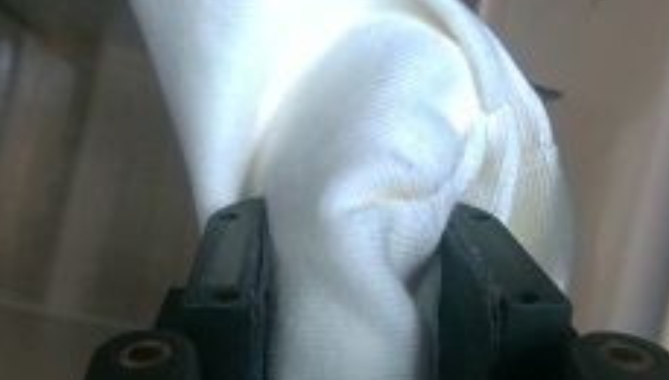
Along the optical axis, the spot at pixel (170,156) is offset behind the white cloth at (357,235) by 7.3 cm.
From the look of it, the spot at pixel (655,328) is 9.4 cm from the camera.
Between the spot at pixel (623,217) and the spot at pixel (165,191), the more distant from the lens is the spot at pixel (165,191).
Between the white cloth at (357,235) and the spot at pixel (655,328), the distance is 4.6 cm.
